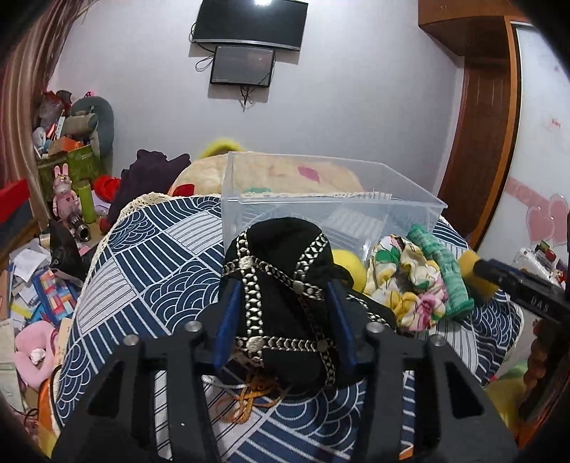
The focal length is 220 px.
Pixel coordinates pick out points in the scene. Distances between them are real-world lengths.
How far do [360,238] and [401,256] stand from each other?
5.7 cm

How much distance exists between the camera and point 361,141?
1575mm

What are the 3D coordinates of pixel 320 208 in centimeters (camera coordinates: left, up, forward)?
(-2.9, 1.8, 17.8)

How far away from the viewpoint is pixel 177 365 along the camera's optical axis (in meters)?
0.053

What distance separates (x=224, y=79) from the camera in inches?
43.59

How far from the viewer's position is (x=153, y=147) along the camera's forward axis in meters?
1.284

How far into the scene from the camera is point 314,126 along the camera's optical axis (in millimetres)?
1453

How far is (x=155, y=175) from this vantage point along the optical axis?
60.6 cm

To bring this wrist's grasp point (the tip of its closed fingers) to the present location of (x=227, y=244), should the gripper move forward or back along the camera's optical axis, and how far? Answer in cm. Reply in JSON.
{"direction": "forward", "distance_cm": 4.8}

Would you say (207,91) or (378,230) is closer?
(378,230)

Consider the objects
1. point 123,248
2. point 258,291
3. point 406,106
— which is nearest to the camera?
point 258,291

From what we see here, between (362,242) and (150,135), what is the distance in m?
1.604

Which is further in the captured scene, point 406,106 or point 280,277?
point 406,106

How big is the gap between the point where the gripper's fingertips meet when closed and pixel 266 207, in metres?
0.065

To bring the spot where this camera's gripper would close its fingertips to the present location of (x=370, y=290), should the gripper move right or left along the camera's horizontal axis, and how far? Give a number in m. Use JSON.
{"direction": "right", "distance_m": 0.064}

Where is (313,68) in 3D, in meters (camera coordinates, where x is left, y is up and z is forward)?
(-0.198, 1.135, 1.217)

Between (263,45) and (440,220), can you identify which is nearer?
(440,220)

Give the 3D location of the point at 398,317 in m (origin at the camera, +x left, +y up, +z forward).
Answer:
(-0.084, -0.065, 0.138)

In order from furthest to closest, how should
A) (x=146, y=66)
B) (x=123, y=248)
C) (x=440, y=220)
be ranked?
(x=146, y=66) → (x=440, y=220) → (x=123, y=248)

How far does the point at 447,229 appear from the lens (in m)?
0.275

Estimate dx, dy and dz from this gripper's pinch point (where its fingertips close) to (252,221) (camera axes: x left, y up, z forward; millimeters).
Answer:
(26, 42, 40)

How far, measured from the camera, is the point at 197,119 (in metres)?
1.269

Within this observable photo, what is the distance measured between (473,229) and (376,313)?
2.118 metres

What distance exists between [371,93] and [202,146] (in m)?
1.341

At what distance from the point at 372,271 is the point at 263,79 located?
56.12 inches

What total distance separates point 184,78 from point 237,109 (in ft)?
1.488

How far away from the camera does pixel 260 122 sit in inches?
54.04
